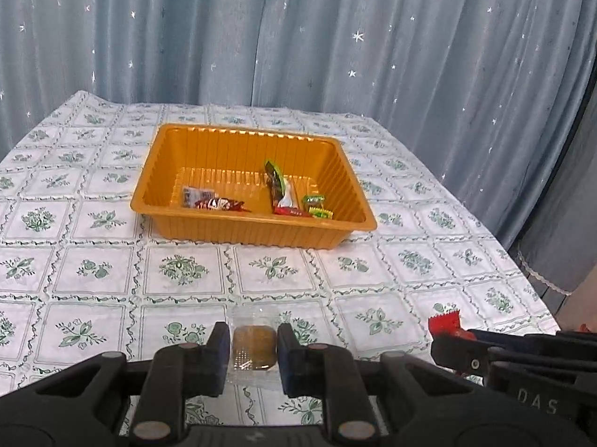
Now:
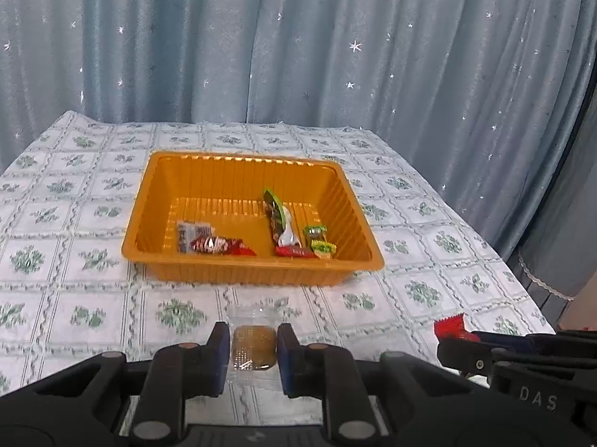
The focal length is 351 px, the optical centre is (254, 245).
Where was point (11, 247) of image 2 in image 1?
[23, 208]
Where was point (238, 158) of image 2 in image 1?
[242, 131]
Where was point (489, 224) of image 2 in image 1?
[489, 216]
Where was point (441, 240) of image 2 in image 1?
[435, 216]
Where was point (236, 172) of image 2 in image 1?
[240, 145]
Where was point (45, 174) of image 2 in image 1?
[56, 146]
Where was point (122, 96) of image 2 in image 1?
[132, 78]
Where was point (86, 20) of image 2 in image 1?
[100, 5]
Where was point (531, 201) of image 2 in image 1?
[530, 195]
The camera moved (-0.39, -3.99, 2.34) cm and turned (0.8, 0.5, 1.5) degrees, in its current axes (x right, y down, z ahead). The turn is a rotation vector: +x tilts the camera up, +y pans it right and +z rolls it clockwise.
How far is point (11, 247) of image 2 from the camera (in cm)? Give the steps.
Match in image 1: (23, 208)
Lens distortion: too large to triangulate
Estimated depth ≈ 38.7 cm
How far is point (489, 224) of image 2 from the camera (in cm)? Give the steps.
Match in image 1: (489, 216)
Lens distortion: too large to triangulate
Estimated depth ≈ 122.5 cm
